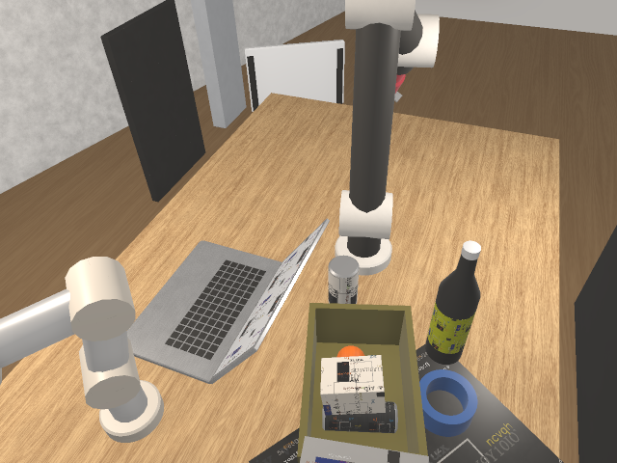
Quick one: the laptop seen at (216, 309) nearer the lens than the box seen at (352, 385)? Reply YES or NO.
NO
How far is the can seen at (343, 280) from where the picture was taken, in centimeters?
101.2 cm
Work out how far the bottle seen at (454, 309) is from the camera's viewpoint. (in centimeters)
86.3 cm
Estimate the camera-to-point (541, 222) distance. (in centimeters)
129.0 cm
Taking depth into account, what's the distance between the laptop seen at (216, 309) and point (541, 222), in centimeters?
88.5 cm
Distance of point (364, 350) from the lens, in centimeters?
100.8 cm
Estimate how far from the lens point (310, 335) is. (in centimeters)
90.1 cm
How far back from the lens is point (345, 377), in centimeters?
82.4 cm
